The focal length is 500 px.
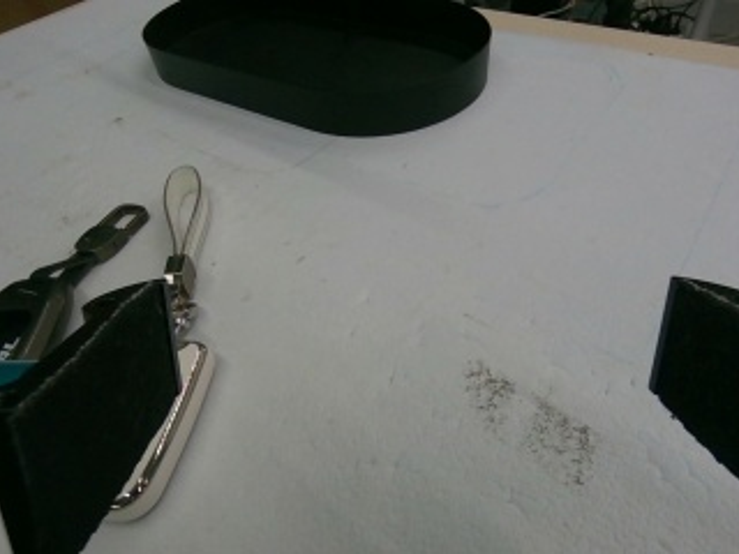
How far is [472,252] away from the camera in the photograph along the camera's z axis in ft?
0.771

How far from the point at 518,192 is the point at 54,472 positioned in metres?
0.242

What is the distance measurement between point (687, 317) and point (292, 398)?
141mm

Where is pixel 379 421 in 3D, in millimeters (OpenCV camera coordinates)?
(4, 52, 182)

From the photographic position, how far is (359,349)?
0.669 feet

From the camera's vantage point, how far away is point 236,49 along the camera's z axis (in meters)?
0.425

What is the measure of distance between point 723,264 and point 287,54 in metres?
0.339

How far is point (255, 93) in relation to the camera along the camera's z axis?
1.105ft

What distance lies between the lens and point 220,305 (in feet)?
0.750

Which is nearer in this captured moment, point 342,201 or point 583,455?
point 583,455

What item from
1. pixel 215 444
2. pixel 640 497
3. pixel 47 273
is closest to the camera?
pixel 640 497

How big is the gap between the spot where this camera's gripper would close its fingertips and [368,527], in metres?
0.085

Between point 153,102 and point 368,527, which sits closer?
point 368,527

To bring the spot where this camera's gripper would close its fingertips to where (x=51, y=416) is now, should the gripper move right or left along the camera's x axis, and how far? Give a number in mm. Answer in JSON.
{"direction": "left", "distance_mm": 45}

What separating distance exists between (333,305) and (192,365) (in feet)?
0.210

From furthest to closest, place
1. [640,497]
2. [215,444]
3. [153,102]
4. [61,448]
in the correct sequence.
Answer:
1. [153,102]
2. [215,444]
3. [640,497]
4. [61,448]

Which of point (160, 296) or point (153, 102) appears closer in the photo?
point (160, 296)

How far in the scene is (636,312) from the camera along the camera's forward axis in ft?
0.665

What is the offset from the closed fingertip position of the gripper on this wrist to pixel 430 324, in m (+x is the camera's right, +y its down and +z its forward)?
(0.019, 0.013, 0.096)

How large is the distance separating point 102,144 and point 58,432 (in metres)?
0.333

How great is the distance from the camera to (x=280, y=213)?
270mm

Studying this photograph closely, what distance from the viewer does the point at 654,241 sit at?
0.229 m

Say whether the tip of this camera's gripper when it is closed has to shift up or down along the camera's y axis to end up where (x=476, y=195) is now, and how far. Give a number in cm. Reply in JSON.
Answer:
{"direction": "up", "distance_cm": 4.9}

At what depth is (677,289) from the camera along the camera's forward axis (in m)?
0.086

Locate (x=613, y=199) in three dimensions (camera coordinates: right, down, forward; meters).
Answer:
(0.121, -0.038, 0.250)

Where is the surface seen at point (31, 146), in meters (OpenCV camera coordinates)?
(-0.241, -0.093, 0.350)

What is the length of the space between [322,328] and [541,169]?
15.0cm
